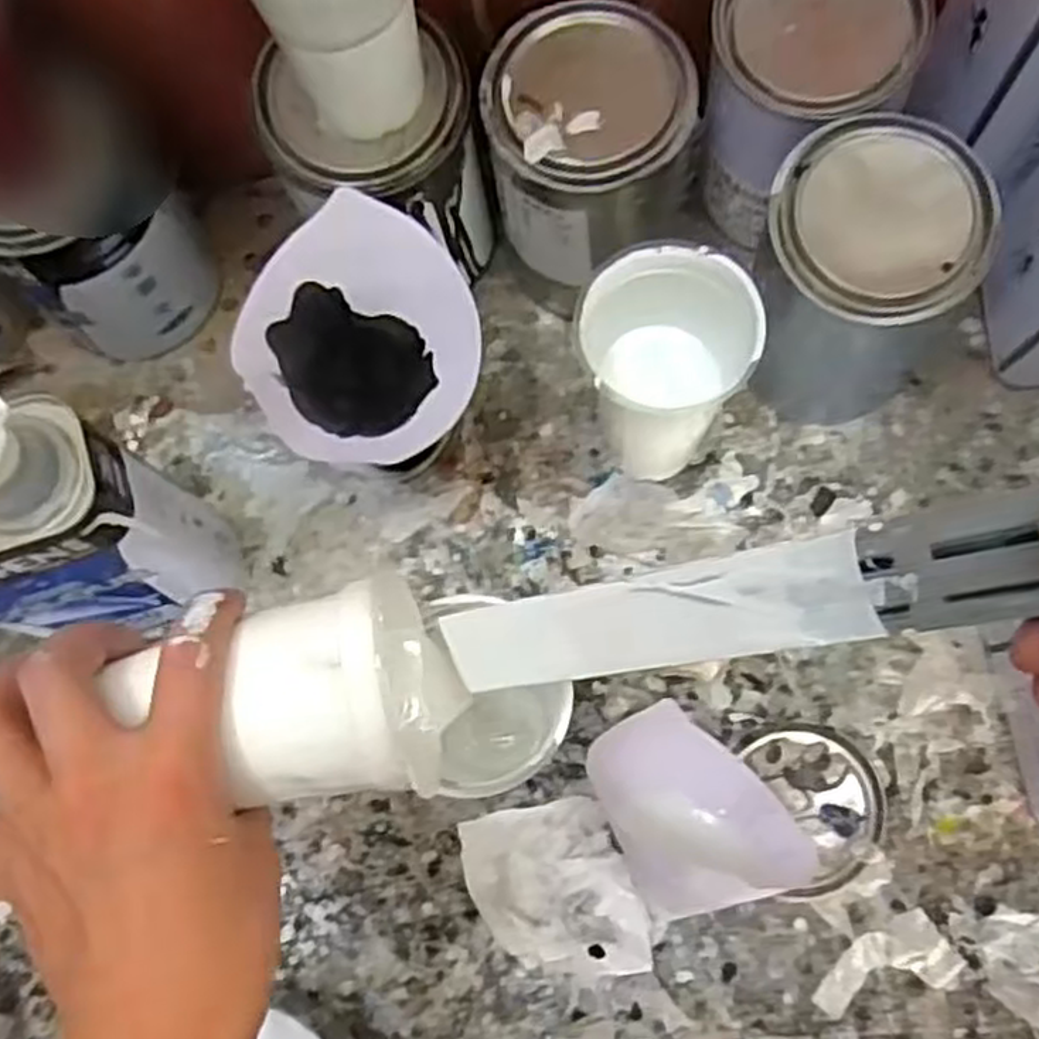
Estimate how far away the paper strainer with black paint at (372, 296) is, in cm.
49.7
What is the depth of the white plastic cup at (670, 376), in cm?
50.7
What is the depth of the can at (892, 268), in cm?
51.3
